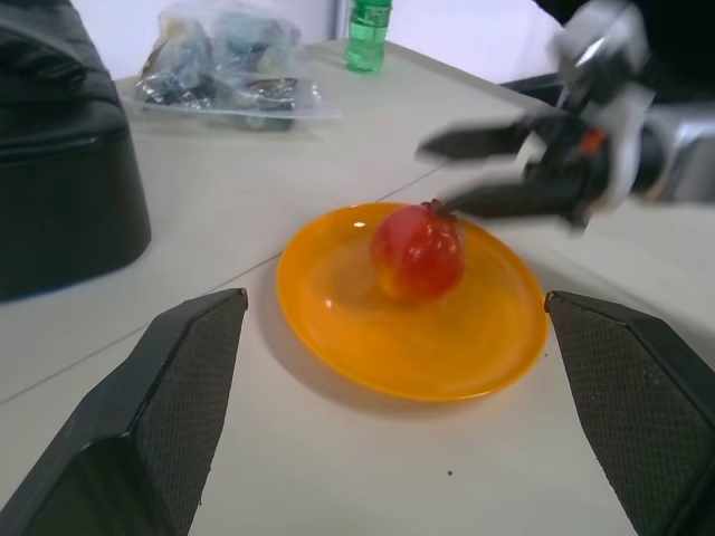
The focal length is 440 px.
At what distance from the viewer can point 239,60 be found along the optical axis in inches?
19.37

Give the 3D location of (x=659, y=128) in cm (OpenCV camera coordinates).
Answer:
(17.3, -8.1, 25.0)

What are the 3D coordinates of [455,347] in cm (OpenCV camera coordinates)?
(6.5, 5.3, 29.7)

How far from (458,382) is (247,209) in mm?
238

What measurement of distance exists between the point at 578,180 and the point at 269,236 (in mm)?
234

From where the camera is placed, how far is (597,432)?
82 mm

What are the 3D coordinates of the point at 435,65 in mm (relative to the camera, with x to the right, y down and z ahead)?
(134, -357, 765)

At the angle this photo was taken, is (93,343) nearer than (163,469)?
No

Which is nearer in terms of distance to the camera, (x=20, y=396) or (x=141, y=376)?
(x=141, y=376)

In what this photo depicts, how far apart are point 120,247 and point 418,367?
22.5cm

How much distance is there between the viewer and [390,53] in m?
0.780

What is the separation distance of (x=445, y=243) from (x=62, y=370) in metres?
0.250

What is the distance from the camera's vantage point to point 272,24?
0.553 meters

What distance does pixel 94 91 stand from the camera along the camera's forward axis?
288 millimetres

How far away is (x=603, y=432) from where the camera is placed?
8.0cm

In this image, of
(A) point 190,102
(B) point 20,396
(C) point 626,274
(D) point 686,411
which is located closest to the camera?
(D) point 686,411

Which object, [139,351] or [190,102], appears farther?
[190,102]

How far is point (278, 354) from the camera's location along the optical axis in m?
0.283

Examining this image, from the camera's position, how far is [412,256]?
29.2 centimetres

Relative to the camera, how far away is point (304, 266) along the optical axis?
13.04 inches

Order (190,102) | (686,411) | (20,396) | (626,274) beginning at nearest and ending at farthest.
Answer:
(686,411) → (20,396) → (626,274) → (190,102)

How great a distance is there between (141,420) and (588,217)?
269mm

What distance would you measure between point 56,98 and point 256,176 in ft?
0.616
